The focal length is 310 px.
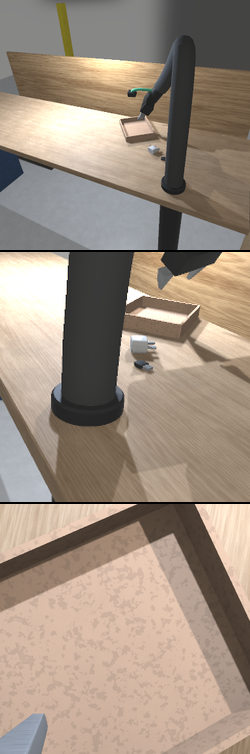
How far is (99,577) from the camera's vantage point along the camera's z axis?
0.637ft

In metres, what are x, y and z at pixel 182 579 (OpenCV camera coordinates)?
(0.038, -0.032, 0.201)

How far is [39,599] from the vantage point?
0.19 metres

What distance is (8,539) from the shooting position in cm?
19.1

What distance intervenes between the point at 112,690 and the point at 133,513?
108 mm

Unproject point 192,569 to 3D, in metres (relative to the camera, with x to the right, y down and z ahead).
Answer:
(0.044, -0.039, 0.202)

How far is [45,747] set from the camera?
188mm

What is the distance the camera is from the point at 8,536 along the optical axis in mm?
191

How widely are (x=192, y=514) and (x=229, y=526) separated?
4.0cm

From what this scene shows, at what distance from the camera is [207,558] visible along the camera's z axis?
191 mm

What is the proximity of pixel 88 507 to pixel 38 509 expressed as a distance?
0.099ft

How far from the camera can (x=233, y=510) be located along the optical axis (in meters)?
0.21

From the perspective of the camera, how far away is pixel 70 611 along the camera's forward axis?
0.628 ft

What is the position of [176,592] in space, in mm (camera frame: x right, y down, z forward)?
(34, -24, 200)

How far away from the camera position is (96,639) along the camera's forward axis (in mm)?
193

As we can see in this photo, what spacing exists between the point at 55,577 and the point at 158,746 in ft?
0.41
